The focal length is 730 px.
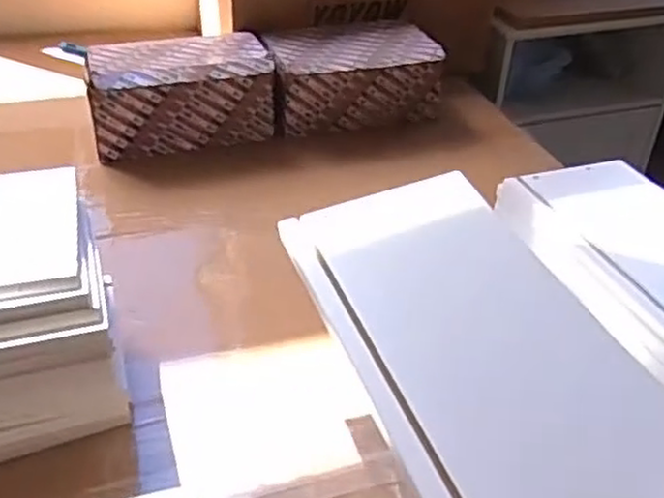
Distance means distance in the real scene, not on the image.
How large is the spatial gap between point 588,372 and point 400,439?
0.571 feet

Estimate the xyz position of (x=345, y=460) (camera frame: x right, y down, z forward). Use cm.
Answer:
(1.0, 16.3, 58.1)

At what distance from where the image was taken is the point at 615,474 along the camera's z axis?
49.5 centimetres

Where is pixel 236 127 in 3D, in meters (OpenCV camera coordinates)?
(-0.128, -0.164, 0.969)

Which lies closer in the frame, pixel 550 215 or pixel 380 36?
pixel 550 215

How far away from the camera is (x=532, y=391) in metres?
0.520

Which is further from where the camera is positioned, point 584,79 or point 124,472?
point 584,79

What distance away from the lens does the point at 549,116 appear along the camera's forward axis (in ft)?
4.897

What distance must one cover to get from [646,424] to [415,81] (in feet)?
2.114

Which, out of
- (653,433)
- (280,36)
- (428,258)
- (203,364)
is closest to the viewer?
(653,433)

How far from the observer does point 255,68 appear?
36.50 inches

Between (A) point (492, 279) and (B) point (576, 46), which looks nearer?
(A) point (492, 279)

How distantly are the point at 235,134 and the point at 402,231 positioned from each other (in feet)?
1.675

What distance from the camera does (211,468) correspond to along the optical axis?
56.4cm

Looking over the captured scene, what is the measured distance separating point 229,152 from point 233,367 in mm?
400

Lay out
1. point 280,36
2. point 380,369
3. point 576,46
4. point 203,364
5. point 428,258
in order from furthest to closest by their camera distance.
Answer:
point 576,46, point 280,36, point 203,364, point 428,258, point 380,369

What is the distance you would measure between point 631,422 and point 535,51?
3.656 feet

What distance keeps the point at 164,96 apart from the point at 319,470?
1.725ft

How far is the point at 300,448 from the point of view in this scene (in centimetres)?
59.0

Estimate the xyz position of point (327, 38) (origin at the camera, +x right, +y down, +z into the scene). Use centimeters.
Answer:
(-0.6, -30.8, 104.6)

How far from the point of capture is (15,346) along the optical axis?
0.487 metres

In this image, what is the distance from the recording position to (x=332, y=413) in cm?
61.9

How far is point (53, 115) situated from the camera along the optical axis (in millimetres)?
1051
